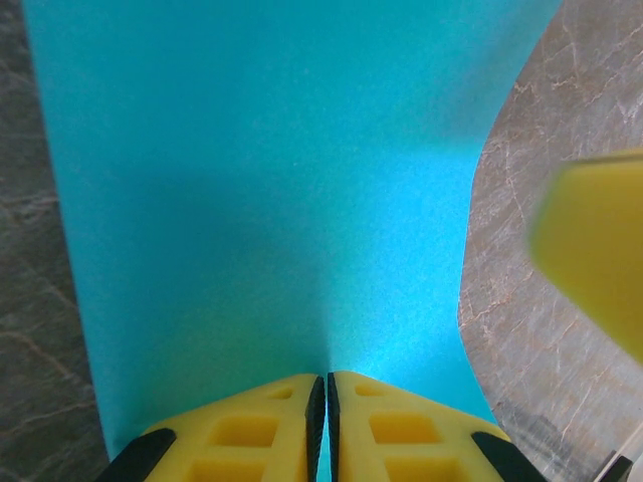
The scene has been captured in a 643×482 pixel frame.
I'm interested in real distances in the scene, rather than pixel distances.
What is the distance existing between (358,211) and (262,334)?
3.1cm

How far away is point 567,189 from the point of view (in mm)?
56

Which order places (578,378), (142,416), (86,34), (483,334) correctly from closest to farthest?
(86,34) < (142,416) < (483,334) < (578,378)

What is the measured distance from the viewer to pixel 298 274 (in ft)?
0.256

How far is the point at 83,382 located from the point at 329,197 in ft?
0.169

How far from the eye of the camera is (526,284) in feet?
0.465

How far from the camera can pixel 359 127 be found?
7.5 cm

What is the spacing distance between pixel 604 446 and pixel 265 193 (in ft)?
1.321

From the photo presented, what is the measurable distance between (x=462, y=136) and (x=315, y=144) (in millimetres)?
43

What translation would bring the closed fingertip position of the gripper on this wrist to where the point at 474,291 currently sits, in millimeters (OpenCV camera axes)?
(47, -19, 28)

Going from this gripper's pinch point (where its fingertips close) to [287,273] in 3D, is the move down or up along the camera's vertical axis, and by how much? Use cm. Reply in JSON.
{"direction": "up", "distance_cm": 2.9}

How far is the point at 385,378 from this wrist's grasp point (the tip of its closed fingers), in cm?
2.2

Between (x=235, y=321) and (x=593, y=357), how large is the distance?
0.236 meters

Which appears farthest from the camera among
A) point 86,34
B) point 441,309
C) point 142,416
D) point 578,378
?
point 578,378

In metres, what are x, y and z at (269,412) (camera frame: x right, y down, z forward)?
(-0.008, 0.030, 0.070)

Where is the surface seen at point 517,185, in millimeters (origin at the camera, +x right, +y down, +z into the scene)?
(60, -17, 117)

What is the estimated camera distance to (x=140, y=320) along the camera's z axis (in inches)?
2.45

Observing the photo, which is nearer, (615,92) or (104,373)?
(104,373)

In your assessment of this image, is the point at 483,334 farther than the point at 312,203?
Yes

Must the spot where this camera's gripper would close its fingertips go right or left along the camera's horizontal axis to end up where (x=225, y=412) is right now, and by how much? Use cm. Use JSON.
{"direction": "left", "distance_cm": 1.7}

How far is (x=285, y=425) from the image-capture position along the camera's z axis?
6.6cm

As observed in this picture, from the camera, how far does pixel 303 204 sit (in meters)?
0.073

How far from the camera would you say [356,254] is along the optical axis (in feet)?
0.281

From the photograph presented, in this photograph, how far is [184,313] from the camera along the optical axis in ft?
0.217

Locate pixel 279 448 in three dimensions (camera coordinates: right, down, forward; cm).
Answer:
(-0.6, 3.1, 5.9)

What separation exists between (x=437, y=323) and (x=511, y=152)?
53mm
